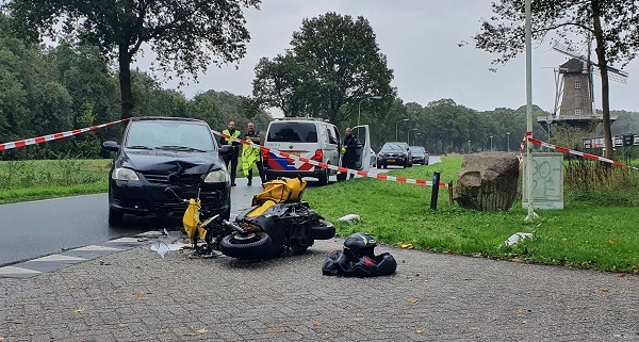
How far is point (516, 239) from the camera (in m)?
8.984
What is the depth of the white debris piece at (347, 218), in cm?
1145.3
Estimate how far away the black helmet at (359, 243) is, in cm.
711.3
